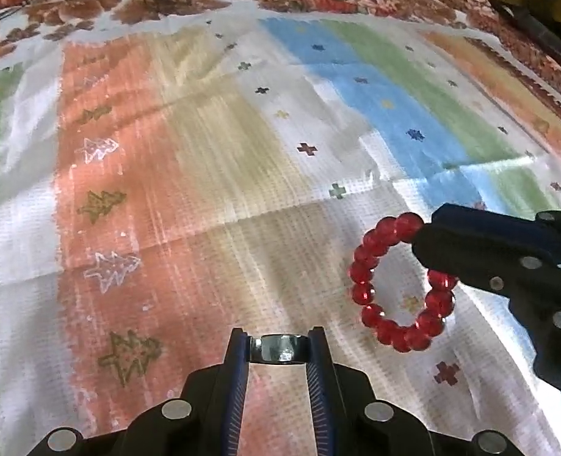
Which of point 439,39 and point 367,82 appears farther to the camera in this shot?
point 439,39

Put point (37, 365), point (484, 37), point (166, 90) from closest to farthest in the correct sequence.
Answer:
point (37, 365) < point (166, 90) < point (484, 37)

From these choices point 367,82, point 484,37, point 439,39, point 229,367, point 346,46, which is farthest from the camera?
point 484,37

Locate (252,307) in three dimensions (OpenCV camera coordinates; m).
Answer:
(-0.019, 0.053, 0.246)

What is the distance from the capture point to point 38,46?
0.456m

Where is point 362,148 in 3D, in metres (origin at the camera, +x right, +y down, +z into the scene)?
(0.082, -0.080, 0.364)

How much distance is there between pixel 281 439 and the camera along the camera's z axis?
192mm

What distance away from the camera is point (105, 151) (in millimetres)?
323

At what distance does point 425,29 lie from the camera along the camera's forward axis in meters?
0.704

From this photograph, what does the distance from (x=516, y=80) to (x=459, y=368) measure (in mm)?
691

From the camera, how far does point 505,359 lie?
234 millimetres

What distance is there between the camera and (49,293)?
227mm

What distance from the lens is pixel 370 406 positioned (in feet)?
0.251

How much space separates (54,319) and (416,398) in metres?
0.249

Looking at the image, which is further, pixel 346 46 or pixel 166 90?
pixel 346 46

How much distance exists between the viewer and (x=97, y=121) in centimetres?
35.0

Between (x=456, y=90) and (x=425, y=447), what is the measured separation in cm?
58.0

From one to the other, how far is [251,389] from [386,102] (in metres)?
0.372

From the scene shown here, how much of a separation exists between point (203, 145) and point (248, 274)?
0.479 feet

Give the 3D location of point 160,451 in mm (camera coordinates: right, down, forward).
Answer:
(-24, 44, 62)

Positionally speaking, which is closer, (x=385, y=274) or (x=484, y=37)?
(x=385, y=274)

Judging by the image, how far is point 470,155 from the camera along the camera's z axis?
39.9 cm

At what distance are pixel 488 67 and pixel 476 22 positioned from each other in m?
0.303
